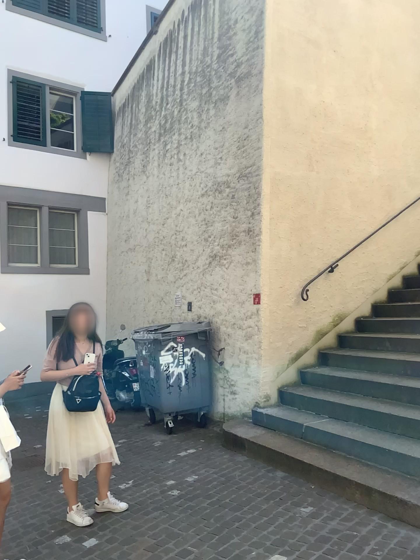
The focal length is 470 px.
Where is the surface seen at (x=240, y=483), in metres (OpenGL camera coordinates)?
(0.24, -1.68, -3.83)

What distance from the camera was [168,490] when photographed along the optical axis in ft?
12.6

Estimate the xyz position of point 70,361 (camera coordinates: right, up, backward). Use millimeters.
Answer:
(-1059, -620, -3512)

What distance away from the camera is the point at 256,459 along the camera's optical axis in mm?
4332

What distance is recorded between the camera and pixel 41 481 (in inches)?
174

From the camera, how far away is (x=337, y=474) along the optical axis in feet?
11.7

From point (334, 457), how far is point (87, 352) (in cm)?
215

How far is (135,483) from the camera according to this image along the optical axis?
4.06 m

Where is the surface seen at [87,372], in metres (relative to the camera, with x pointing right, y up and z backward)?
(-0.95, -0.72, -3.58)

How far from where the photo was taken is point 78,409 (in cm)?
358

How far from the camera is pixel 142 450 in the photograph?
4980mm

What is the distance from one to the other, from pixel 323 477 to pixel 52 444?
2.12 m

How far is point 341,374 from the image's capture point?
4918 millimetres

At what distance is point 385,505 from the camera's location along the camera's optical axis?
10.4 ft
